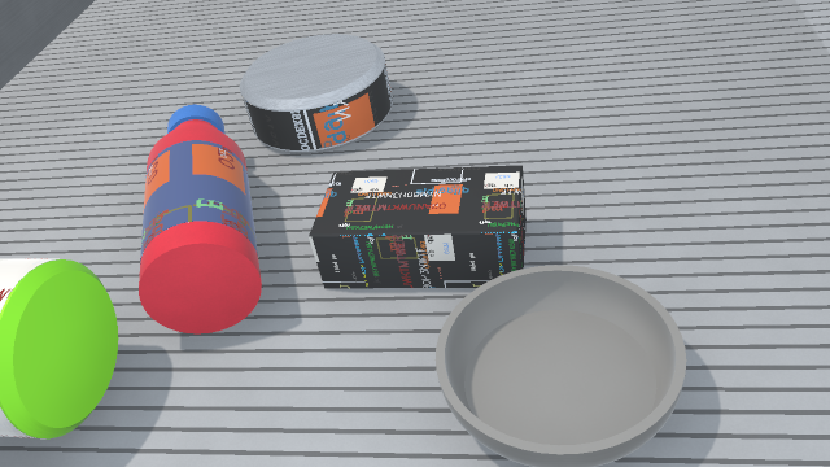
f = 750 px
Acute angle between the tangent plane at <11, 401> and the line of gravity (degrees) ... 10
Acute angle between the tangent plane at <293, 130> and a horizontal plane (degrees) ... 90
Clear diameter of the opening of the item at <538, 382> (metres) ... 0.078
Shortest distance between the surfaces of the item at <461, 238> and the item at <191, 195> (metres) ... 0.023
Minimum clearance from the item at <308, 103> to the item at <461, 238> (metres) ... 0.065
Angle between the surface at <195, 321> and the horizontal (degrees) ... 90
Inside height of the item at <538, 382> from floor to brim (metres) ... 0.016
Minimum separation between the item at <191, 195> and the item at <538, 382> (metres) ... 0.083
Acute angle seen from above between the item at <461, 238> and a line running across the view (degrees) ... 9
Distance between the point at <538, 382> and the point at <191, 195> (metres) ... 0.164
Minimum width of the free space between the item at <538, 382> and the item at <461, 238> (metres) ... 0.011
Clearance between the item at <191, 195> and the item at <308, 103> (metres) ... 0.016
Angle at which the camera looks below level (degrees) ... 39
